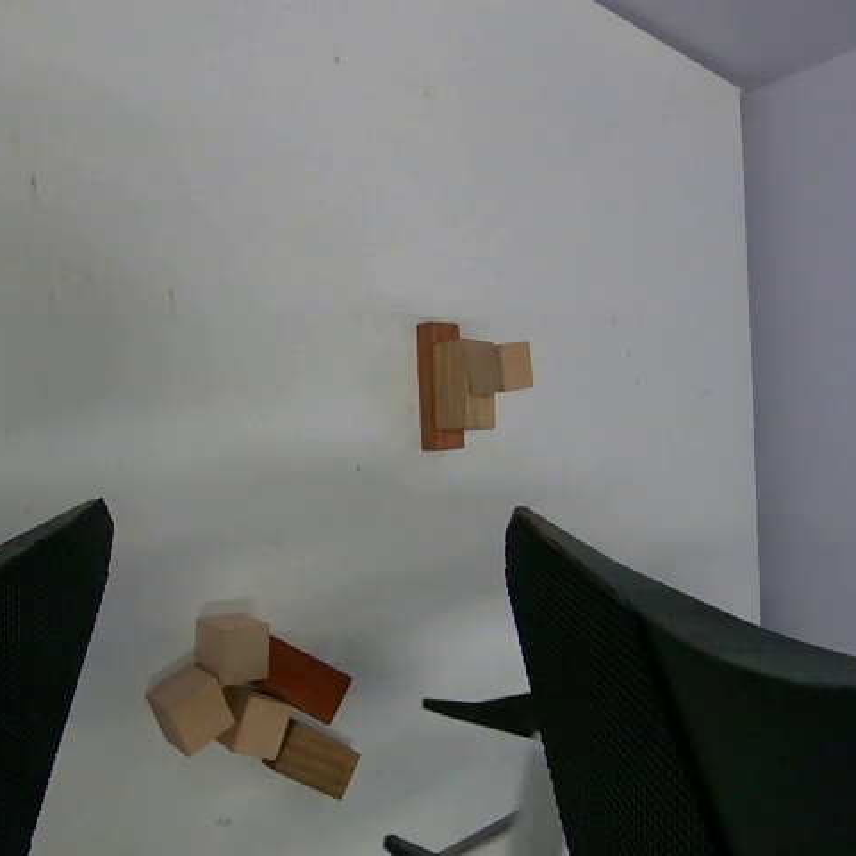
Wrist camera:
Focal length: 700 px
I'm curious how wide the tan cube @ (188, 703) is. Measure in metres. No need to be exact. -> Around 0.04 m across.
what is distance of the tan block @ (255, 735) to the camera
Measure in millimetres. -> Approximately 377 mm.
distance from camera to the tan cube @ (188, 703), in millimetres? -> Roughly 355 mm from the viewpoint.
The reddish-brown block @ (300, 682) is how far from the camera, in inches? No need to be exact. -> 16 in.
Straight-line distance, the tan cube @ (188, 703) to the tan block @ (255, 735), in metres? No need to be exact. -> Roughly 0.05 m in a straight line.
